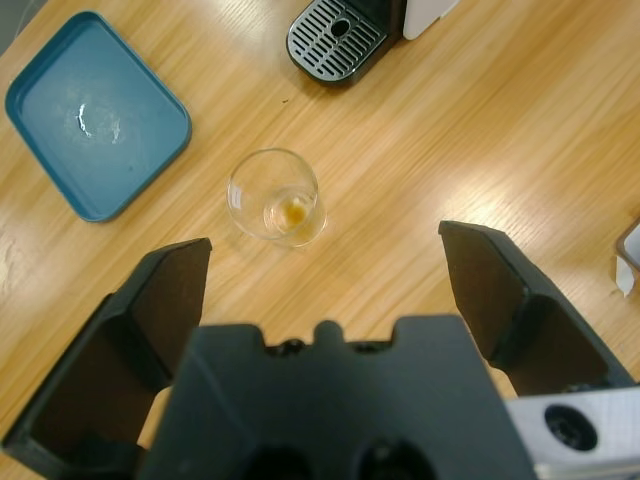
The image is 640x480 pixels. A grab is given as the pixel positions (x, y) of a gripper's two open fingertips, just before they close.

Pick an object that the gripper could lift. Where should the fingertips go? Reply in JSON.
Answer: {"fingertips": [[277, 249], [315, 166]]}

